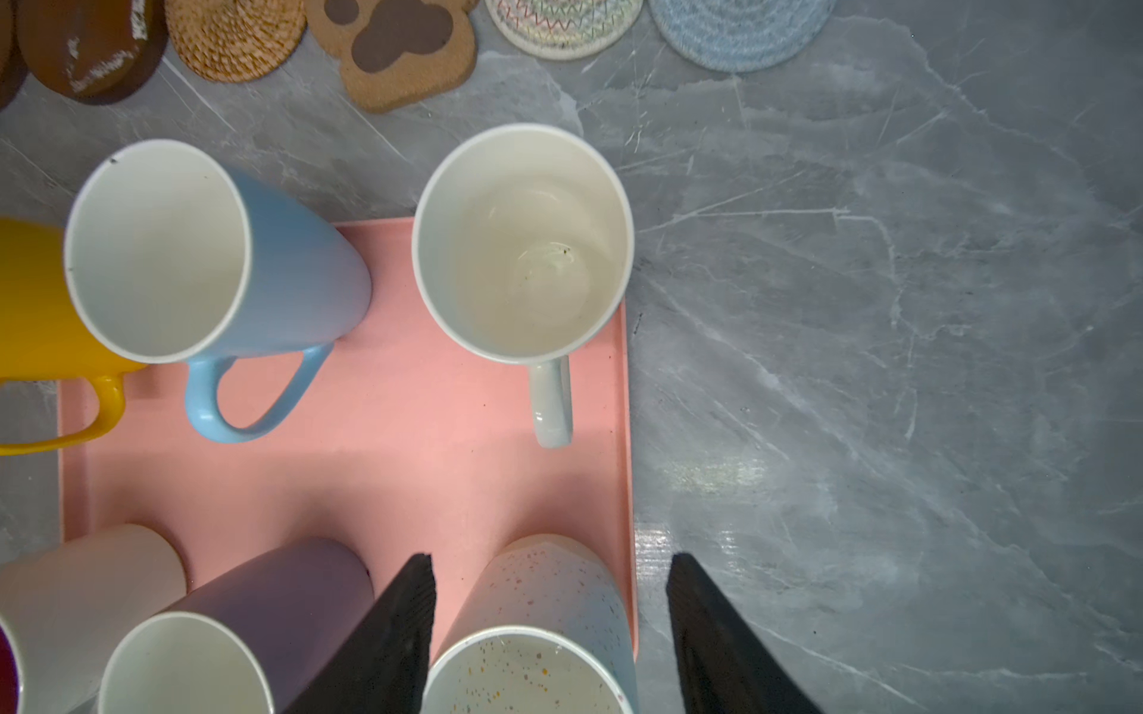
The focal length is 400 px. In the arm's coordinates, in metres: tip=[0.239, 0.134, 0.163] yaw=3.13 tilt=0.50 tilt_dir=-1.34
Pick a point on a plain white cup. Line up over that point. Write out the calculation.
Plain white cup: pixel (565, 249)
Spot straight below the gripper: (585, 438)
Offset right in the image: about -0.011 m
Offset up in the image: about 0.108 m
Image right, in the arm's axes = (cos(yaw), sin(yaw)) = (cos(3.13), sin(3.13)) = (-1.000, 0.012)
Image up, in the arm's axes = (-sin(yaw), cos(yaw)) = (-0.012, -1.000)
Move = offset right * image right + offset up * image up = -0.011 * (-1.000, 0.012) + 0.108 * (-0.012, -1.000) = (0.010, -0.108) m
New position = tip + move = (0.239, 0.134) + (0.010, -0.108) = (0.249, 0.026) m
Distance to move = sqrt(0.010^2 + (-0.108)^2) = 0.108 m
Already lined up (within 0.02 m)? 0.108 >= 0.02, so no
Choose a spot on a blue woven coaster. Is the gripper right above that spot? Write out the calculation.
Blue woven coaster: pixel (732, 35)
Spot straight below the gripper: (585, 438)
Offset right in the image: about 0.087 m
Offset up in the image: about 0.222 m
Image right, in the arm's axes = (cos(yaw), sin(yaw)) = (cos(3.13), sin(3.13)) = (-1.000, 0.012)
Image up, in the arm's axes = (-sin(yaw), cos(yaw)) = (-0.012, -1.000)
Move = offset right * image right + offset up * image up = 0.087 * (-1.000, 0.012) + 0.222 * (-0.012, -1.000) = (-0.090, -0.221) m
New position = tip + move = (0.239, 0.134) + (-0.090, -0.221) = (0.149, -0.087) m
Distance to move = sqrt((-0.090)^2 + (-0.221)^2) = 0.239 m
Lined up (within 0.02 m)? 0.239 >= 0.02, so no
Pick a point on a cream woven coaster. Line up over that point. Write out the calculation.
Cream woven coaster: pixel (236, 38)
Spot straight below the gripper: (585, 438)
Offset right in the image: about -0.233 m
Offset up in the image: about 0.247 m
Image right, in the arm's axes = (cos(yaw), sin(yaw)) = (cos(3.13), sin(3.13)) = (-1.000, 0.012)
Image up, in the arm's axes = (-sin(yaw), cos(yaw)) = (-0.012, -1.000)
Move = offset right * image right + offset up * image up = -0.233 * (-1.000, 0.012) + 0.247 * (-0.012, -1.000) = (0.230, -0.250) m
New position = tip + move = (0.239, 0.134) + (0.230, -0.250) = (0.469, -0.116) m
Distance to move = sqrt(0.230^2 + (-0.250)^2) = 0.340 m
Already lined up (within 0.02 m)? 0.340 >= 0.02, so no
